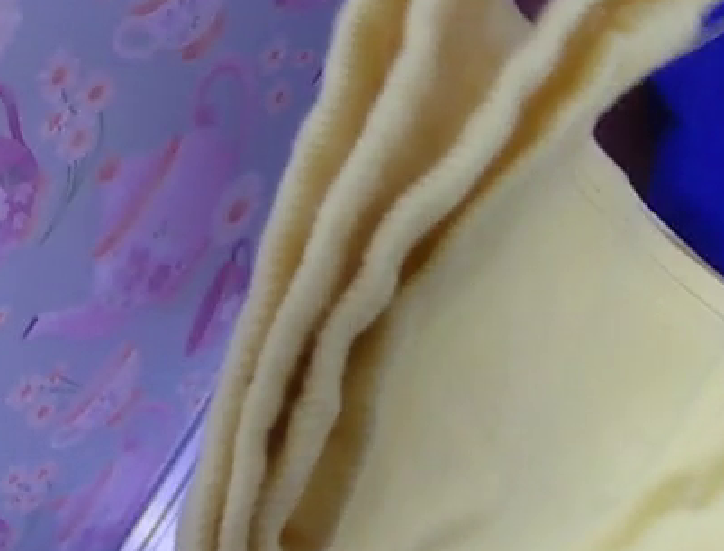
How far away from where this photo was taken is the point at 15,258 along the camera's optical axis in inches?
9.73

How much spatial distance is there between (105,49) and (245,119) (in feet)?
0.343

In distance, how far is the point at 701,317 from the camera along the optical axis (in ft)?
1.001

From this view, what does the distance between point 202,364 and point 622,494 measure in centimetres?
23.8

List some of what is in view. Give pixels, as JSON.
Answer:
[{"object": "folded yellow layers", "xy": [393, 243]}]

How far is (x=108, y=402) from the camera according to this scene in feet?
1.155

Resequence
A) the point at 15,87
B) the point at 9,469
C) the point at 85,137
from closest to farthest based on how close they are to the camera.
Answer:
1. the point at 15,87
2. the point at 85,137
3. the point at 9,469

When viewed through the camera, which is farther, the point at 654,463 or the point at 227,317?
the point at 227,317

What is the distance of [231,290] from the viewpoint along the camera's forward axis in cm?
40.6

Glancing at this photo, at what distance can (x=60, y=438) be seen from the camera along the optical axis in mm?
329

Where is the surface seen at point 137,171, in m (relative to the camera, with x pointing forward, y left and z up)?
(0.287, 0.087, 0.040)

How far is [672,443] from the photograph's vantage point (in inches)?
12.29

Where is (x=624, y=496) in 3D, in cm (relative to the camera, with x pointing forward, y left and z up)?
(31.3, -12.0, -9.9)

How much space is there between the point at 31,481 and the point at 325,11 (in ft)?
0.867

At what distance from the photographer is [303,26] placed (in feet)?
1.110

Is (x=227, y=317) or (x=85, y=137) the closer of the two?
(x=85, y=137)

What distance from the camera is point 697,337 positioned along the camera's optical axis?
1.004 feet

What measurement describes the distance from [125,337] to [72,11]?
0.166 meters
